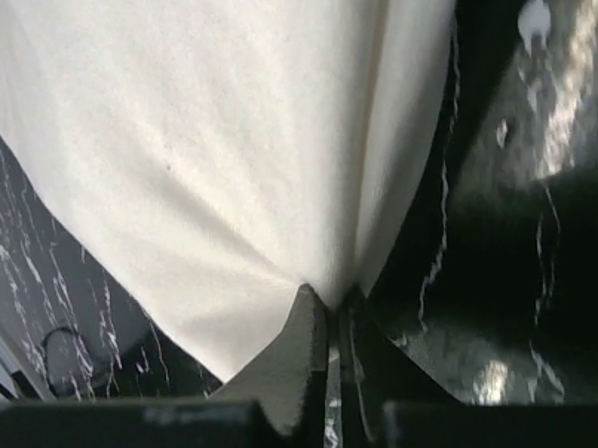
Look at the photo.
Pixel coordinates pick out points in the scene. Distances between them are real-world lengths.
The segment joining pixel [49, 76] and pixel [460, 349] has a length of 0.188 metres.
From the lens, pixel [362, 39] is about 0.111 metres away.
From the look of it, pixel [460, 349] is 0.134 metres from the camera.
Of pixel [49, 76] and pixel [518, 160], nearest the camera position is pixel [518, 160].
